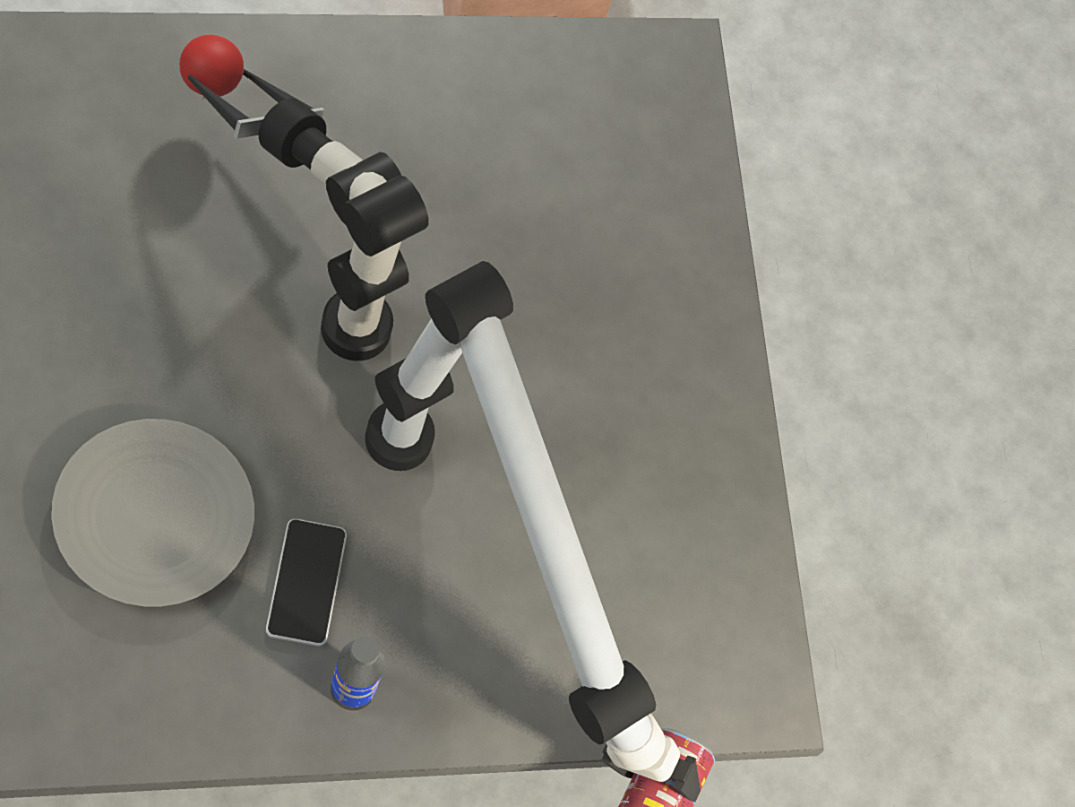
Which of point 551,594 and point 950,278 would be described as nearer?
point 551,594

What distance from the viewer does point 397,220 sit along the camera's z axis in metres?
2.487

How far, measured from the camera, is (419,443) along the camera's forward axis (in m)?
2.713

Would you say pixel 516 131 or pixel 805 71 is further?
pixel 805 71

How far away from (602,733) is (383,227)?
0.590 meters

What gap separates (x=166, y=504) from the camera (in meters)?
2.665

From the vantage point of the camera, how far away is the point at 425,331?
7.948ft

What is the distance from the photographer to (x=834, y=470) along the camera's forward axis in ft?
12.407

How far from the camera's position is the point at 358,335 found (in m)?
2.753

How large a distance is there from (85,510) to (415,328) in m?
0.458

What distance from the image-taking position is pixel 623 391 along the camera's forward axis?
282.3cm

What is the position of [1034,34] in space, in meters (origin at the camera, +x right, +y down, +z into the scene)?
(0.903, -0.670, 4.197)

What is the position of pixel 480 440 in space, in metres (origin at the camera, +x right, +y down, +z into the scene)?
(-0.068, 0.045, 2.766)

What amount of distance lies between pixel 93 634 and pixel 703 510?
734 millimetres

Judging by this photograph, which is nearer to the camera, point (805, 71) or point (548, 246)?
point (548, 246)

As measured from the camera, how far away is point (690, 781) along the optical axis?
2.474 m

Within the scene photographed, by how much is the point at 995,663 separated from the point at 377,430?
1399mm
